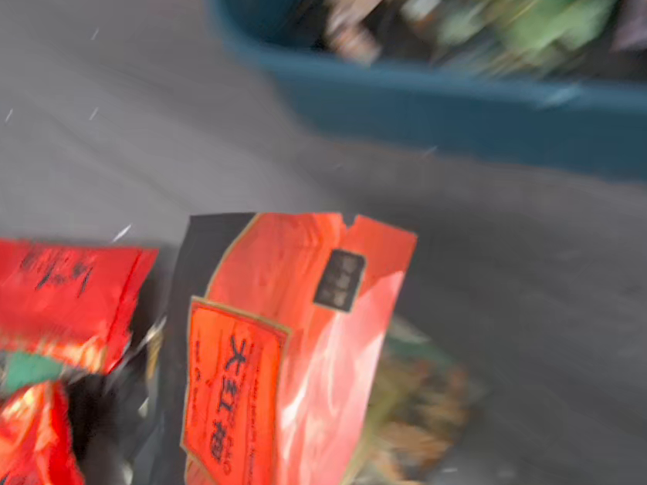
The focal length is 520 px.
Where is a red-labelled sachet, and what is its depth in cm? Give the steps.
Position in the image: (51, 301)
Opposite edges: (42, 354), (62, 245)
Apparent span = √((62 - 42)² + (354 - 245)²) = 111 px
Physical span ≈ 4.9 cm
Distance from the camera = focal length · physical span / apparent span = 520 · 4.9 / 111 = 23.0 cm
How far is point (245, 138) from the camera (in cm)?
26.0
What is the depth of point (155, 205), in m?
0.265
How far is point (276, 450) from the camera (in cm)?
8.7
